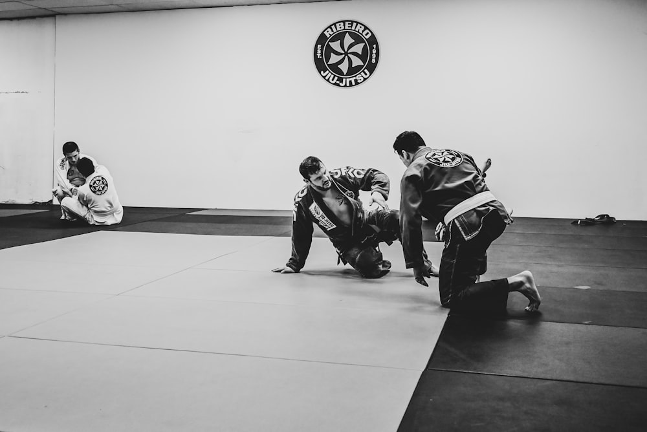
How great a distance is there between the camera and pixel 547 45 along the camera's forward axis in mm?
9641

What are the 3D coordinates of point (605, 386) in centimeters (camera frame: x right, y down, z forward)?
(125, 76, 270)

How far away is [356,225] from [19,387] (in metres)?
3.06

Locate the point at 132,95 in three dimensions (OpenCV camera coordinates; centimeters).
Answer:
(-359, -227, 1147)

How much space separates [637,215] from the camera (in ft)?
31.3

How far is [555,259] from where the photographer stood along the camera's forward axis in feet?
19.9

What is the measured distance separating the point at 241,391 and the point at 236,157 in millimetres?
8653

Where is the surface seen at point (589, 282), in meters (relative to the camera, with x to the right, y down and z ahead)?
(2.17, 0.54, 4.95)

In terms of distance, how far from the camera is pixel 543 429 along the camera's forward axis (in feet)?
7.44

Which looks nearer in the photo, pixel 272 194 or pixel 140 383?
pixel 140 383

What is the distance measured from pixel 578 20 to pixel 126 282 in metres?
8.08

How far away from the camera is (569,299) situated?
4.34 metres

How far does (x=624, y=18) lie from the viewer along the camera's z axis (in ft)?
30.8

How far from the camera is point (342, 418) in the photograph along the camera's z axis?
2.41m

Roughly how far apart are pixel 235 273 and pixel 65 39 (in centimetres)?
859

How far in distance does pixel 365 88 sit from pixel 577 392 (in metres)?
8.27

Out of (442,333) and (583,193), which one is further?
(583,193)

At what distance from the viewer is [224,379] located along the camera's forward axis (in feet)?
9.28

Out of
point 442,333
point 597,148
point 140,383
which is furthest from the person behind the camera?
point 597,148

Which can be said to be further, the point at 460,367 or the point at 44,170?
the point at 44,170

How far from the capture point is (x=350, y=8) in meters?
10.3

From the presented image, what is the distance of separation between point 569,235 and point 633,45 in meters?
3.67

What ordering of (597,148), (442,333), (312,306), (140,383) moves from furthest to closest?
(597,148) → (312,306) → (442,333) → (140,383)
